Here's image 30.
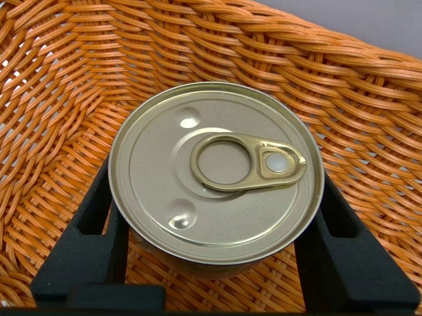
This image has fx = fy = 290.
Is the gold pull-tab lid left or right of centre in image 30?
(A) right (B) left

A

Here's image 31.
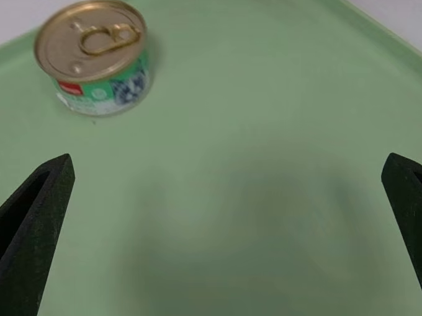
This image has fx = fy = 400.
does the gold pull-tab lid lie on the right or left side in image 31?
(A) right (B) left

B

